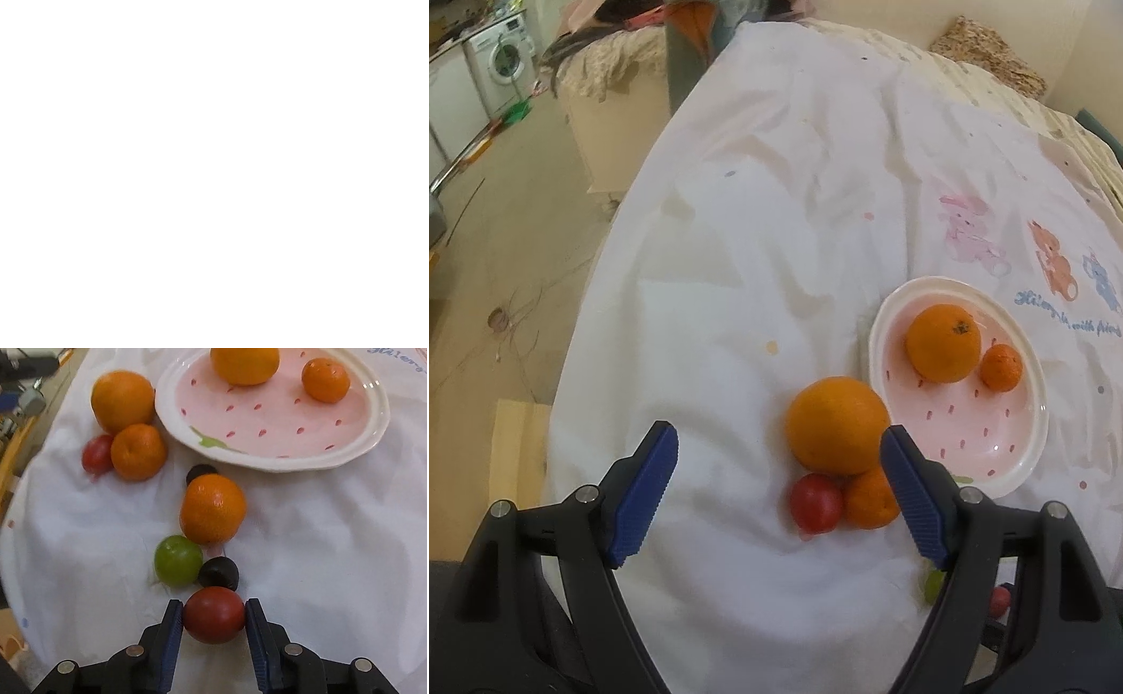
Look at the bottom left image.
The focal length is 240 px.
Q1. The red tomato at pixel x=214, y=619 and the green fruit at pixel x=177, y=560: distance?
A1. 4.4 centimeters

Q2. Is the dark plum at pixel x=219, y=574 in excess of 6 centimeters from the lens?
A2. yes

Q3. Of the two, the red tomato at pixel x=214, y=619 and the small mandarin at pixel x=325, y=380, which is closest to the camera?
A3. the red tomato

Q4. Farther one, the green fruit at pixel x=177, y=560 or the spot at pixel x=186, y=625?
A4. the green fruit at pixel x=177, y=560

